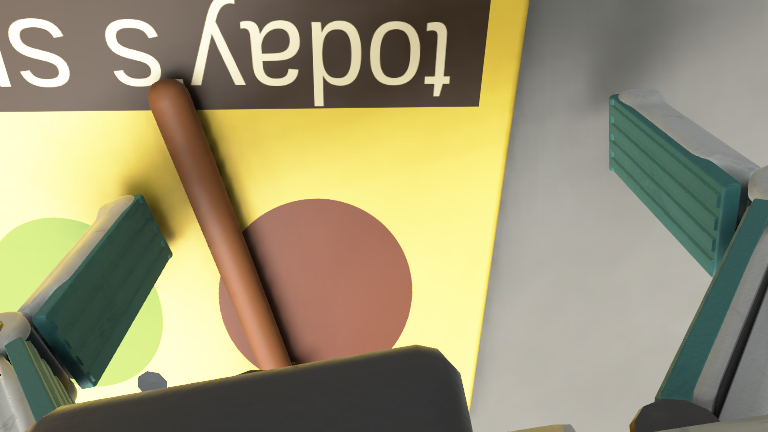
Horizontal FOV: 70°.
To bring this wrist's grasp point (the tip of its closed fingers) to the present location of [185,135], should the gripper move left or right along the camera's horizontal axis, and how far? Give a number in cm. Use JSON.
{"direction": "left", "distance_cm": 5.5}

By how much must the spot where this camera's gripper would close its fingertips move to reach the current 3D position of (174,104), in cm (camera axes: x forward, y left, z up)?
(-1.6, 5.7, 2.0)

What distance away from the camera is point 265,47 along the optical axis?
16.2cm

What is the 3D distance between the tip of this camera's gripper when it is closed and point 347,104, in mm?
25

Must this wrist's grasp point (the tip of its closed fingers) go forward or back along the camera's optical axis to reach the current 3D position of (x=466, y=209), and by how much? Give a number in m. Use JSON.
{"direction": "forward", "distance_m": 0.025}

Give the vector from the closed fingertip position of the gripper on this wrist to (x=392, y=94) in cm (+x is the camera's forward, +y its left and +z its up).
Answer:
(0.1, -0.6, 2.7)

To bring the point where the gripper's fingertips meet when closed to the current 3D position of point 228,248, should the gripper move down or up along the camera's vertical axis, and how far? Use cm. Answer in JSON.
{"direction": "down", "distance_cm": 2.2}

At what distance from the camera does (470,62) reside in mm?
172

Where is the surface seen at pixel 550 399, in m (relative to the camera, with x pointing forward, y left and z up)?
(0.261, -0.079, -0.088)

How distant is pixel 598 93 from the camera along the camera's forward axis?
188mm

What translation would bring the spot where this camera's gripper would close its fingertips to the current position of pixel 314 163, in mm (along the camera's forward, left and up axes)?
(9, 20, 6)

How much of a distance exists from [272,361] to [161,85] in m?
0.105

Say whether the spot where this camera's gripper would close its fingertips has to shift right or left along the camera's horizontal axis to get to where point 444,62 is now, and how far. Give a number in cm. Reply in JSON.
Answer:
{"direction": "right", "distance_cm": 2.2}

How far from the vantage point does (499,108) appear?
0.591 feet

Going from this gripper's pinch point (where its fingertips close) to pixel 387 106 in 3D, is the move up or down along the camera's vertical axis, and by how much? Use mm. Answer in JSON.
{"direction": "up", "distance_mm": 24}

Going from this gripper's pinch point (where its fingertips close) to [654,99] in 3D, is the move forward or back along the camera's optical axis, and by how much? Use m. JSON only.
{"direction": "back", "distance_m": 0.024}

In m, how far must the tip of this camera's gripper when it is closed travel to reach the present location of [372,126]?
0.018

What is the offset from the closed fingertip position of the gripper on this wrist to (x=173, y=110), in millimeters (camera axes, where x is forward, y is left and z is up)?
(-16, 57, 19)
